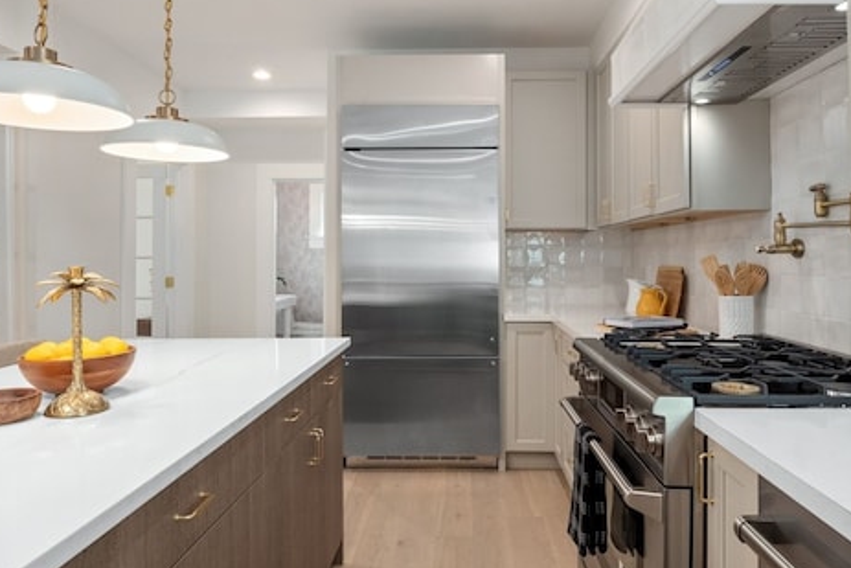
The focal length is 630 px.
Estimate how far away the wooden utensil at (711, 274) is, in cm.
257.8
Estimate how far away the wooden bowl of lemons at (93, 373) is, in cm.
133.7
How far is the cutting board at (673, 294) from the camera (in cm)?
319.1
